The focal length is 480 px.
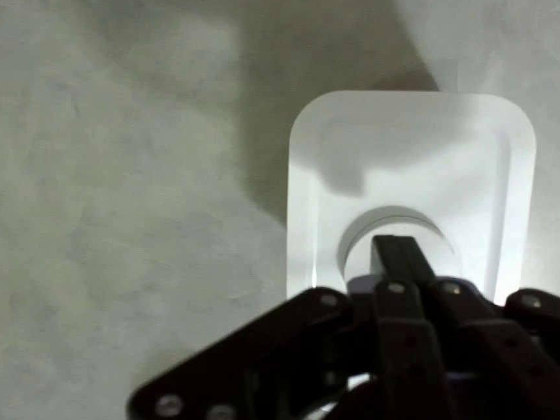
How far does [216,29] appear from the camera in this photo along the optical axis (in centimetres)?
37.6

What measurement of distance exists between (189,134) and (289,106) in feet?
0.283

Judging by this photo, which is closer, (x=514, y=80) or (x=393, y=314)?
(x=393, y=314)

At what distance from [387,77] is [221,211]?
0.173 meters

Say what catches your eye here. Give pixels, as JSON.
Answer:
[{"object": "button", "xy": [436, 246]}]

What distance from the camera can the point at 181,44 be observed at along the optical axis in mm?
384

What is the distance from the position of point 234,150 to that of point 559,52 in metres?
0.253

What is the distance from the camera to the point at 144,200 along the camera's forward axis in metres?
0.423

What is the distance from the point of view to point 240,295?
1.401 ft

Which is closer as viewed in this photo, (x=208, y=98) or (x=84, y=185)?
(x=208, y=98)

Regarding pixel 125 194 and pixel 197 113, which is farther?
pixel 125 194

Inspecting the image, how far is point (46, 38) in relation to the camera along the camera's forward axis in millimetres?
406

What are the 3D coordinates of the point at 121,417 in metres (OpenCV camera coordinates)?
(-0.026, 0.035, 0.082)

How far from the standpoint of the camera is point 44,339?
18.93 inches

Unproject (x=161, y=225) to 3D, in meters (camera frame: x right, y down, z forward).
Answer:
(-0.102, 0.013, 0.426)

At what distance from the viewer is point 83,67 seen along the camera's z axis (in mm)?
406

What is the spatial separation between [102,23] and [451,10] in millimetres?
269

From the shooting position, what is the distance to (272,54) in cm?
37.1
